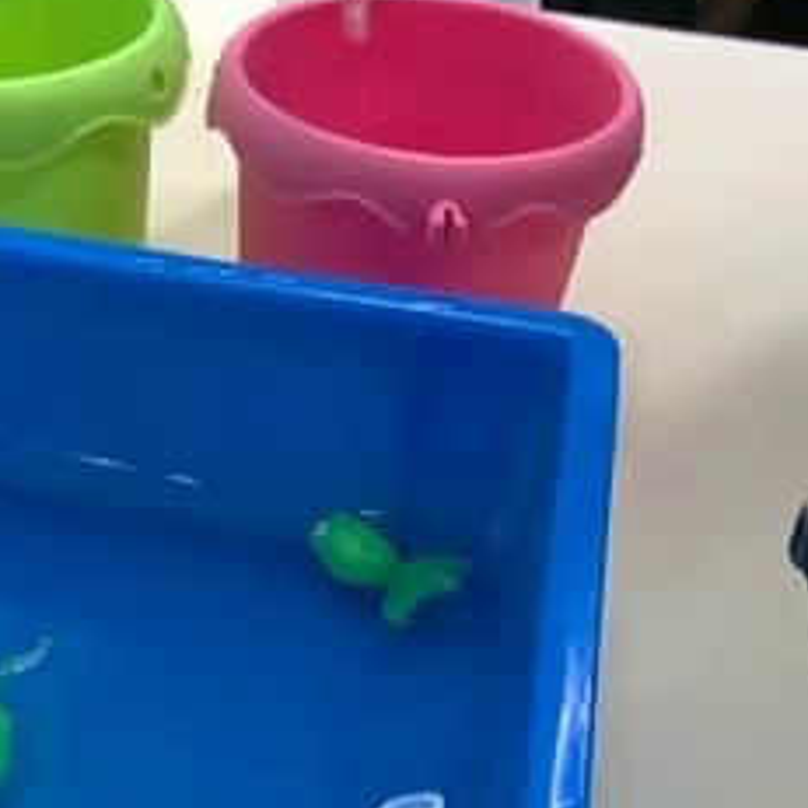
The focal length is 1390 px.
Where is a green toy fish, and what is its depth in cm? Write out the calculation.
Location: (362, 557)
Edges: (313, 546), (434, 594)
Apparent size = sqrt((434 - 313)**2 + (594 - 546)**2) = 130 px
Physical size ~ 3.1 cm
Depth = focal length * physical size / apparent size = 1390 * 3.1 / 130 = 33.1 cm
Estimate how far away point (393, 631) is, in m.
0.324
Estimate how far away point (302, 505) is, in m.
0.339
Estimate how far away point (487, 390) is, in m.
0.313
